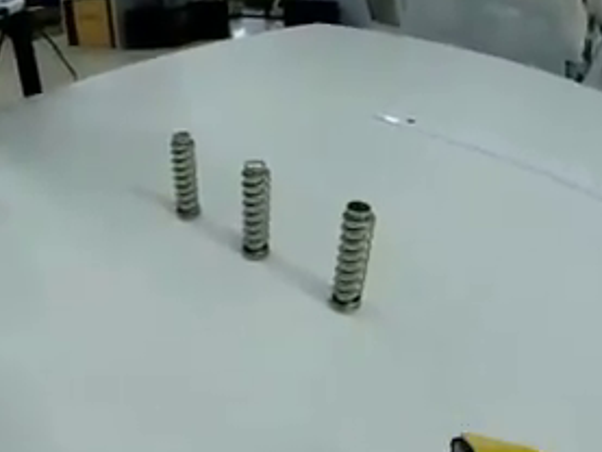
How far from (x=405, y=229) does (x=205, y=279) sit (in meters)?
0.138

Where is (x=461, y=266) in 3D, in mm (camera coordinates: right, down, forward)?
(101, 23, 274)

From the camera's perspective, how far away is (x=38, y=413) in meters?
0.160

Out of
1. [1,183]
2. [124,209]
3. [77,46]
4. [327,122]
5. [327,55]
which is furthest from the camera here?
[77,46]

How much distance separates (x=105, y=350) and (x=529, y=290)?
0.243 meters

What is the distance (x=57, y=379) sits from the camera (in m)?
0.178

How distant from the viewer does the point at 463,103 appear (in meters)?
0.575

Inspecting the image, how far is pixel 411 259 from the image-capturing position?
0.904 feet

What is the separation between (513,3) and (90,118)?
1104 millimetres

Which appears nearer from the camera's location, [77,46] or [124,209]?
[124,209]

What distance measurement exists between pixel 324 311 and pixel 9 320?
6.60 inches

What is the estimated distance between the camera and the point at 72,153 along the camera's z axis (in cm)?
39.0

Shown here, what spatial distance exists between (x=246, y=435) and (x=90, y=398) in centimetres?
7.0

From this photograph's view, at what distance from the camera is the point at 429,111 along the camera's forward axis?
0.526 meters

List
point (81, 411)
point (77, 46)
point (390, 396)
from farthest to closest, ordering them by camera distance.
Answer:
point (77, 46) → point (390, 396) → point (81, 411)

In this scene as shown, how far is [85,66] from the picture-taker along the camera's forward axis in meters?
3.892

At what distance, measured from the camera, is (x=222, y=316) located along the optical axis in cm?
22.5

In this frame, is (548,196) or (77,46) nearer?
(548,196)

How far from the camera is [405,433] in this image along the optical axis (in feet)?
0.571

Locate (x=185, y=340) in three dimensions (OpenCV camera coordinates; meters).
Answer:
(-0.053, 0.054, 0.208)

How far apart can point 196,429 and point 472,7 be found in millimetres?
1217

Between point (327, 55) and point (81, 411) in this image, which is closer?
point (81, 411)

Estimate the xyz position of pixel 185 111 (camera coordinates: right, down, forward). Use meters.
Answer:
(-0.123, -0.127, 0.486)
